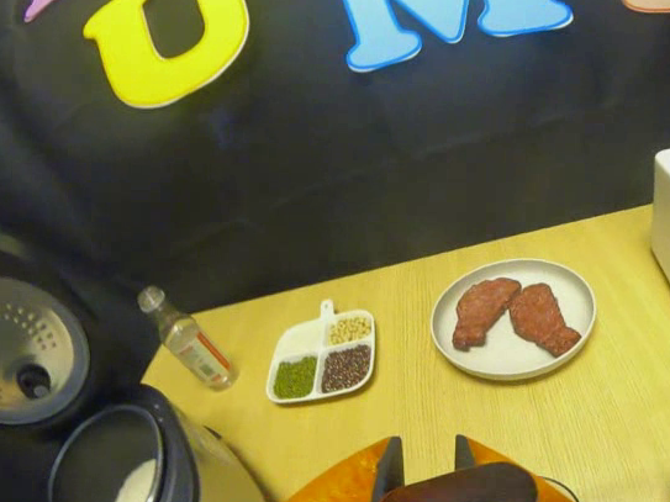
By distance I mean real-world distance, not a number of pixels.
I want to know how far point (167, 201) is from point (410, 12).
0.580m
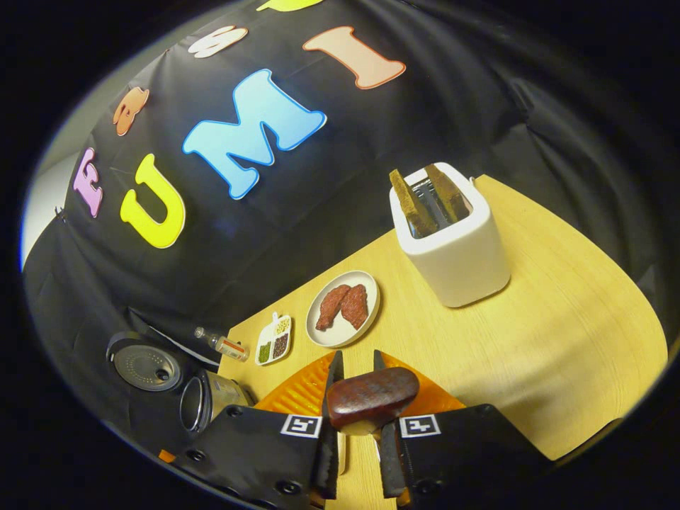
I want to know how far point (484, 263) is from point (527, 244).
0.156m
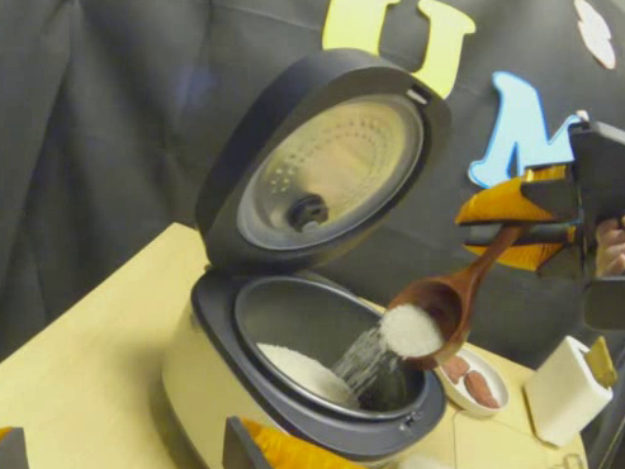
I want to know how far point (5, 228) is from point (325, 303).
0.703m
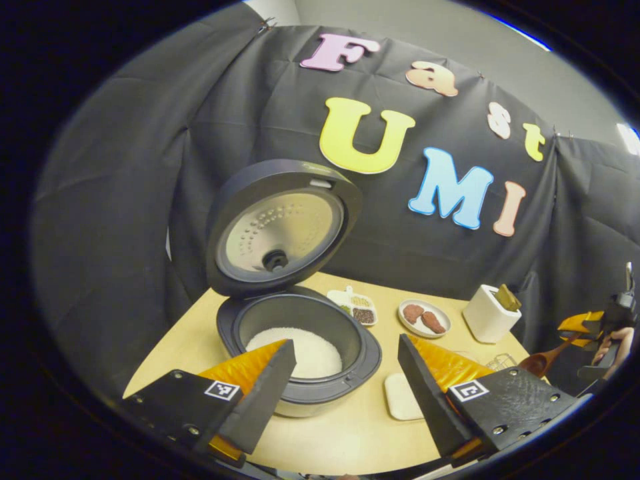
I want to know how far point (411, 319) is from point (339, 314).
0.370m
